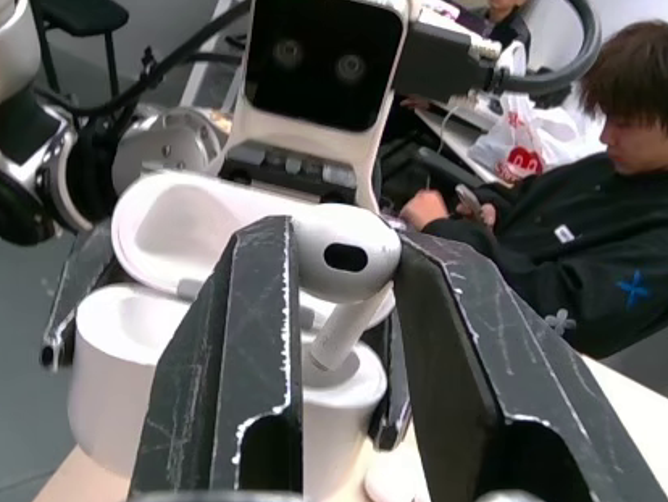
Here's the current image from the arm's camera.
what's the real distance the earbud near 341,254 to pixel 581,252
Use inches.
Answer:
36.5 inches.
Could you estimate how far the earbud near 341,254 is from the camera? Use inches.
Answer:
3.8 inches.
Guess how far pixel 526,399 is from the lens. Use inches.
Answer:
2.5 inches.
